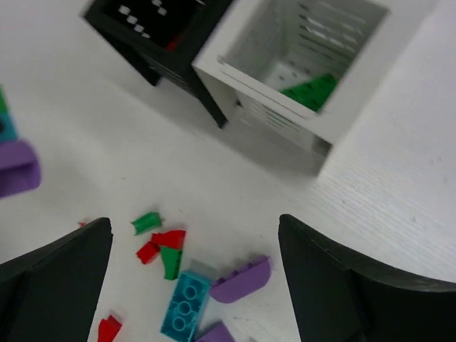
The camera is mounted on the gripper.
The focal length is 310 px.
Query: Which side of the green lego located at [171, 255], left or right in the image, would need padding to protect it from a sideways knock against the purple brick located at [246, 279]?
Result: right
Query: If the image is given a quarter turn clockwise, would the green lego located at [171, 255] end up below or above the purple brick located at [246, 279]?
Result: above
